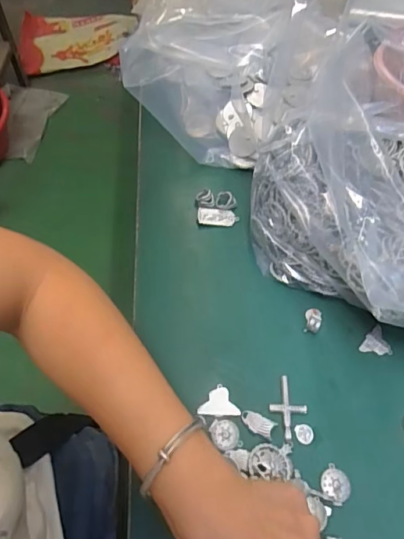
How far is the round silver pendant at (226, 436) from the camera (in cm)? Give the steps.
Edge pixels: (225, 418), (225, 453)
True span: about 2.9 cm
Span in the image = 453 - 418 = 35 px
Focal length: about 450 px
Depth = focal length * true span / span in the image = 450 * 2.9 / 35 = 37.3 cm
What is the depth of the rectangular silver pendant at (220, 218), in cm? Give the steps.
Edge pixels: (197, 216), (238, 218)
True span: about 4.8 cm
Span in the image = sqrt((238 - 197)^2 + (218 - 216)^2) = 41 px
Depth = focal length * true span / span in the image = 450 * 4.8 / 41 = 52.7 cm
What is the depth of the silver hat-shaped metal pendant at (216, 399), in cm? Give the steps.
Edge pixels: (197, 410), (240, 410)
True span: about 3.8 cm
Span in the image = 240 - 197 = 43 px
Depth = focal length * true span / span in the image = 450 * 3.8 / 43 = 39.8 cm
